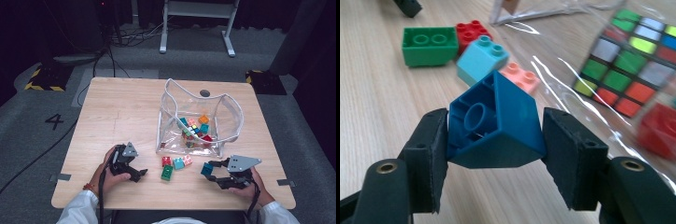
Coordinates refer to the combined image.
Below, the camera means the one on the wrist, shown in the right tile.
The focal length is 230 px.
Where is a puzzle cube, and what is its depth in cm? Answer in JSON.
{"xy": [635, 62], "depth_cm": 16.1}
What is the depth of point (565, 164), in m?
0.078
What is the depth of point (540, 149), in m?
0.090
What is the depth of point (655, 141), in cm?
16.5
